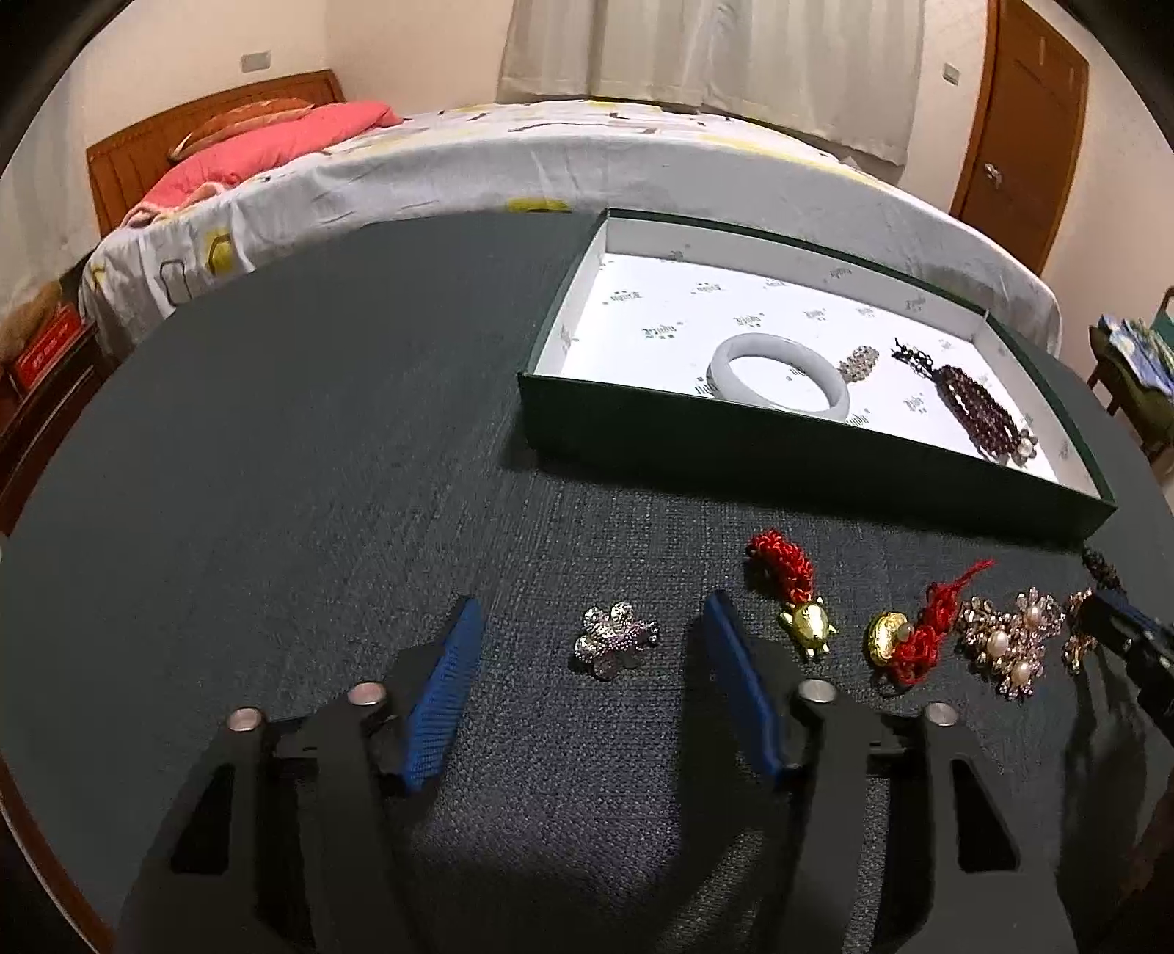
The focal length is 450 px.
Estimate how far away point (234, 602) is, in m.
0.118
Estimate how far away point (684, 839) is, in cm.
8.6
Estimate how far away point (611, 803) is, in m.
0.092
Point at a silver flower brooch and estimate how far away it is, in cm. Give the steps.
Pixel: (613, 646)
Edges: (590, 673), (632, 610)
Apparent size = sqrt((632 - 590)^2 + (673 - 610)^2) = 76 px
True size: about 2.0 cm
Depth = focal length * true size / apparent size = 450 * 2.0 / 76 = 11.8 cm
